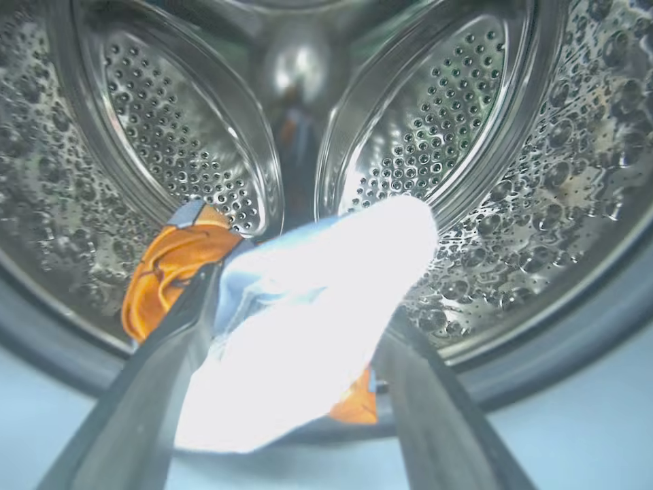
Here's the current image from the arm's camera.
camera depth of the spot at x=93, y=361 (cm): 17.4
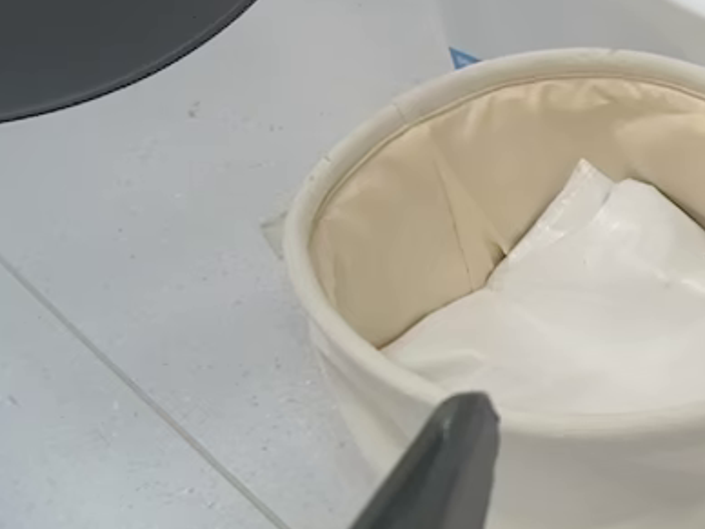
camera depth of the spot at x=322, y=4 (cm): 123.7
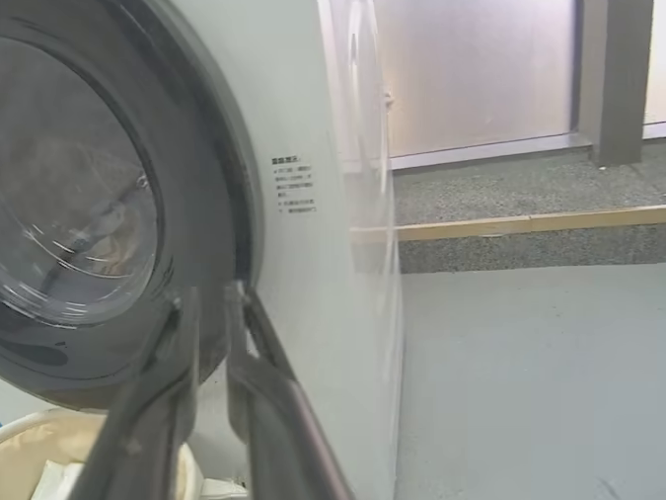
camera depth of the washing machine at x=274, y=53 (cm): 33.3
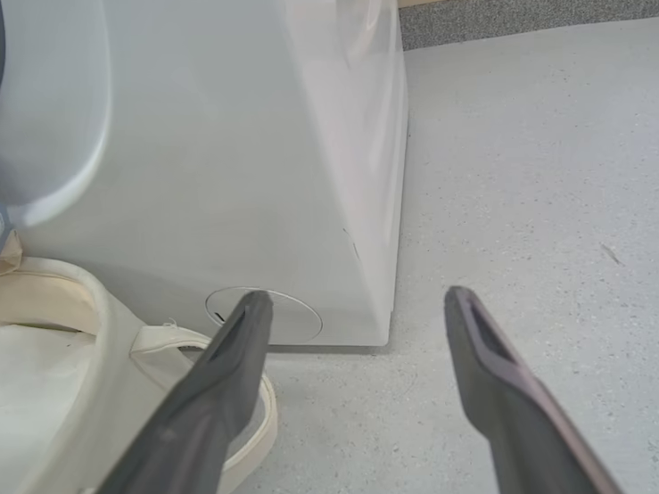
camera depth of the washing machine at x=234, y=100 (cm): 22.9
